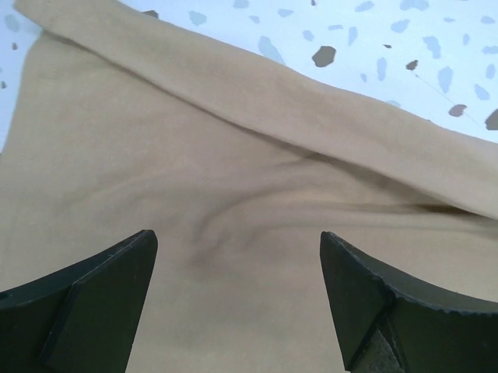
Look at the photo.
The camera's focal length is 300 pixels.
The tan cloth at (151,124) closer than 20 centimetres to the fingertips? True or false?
True
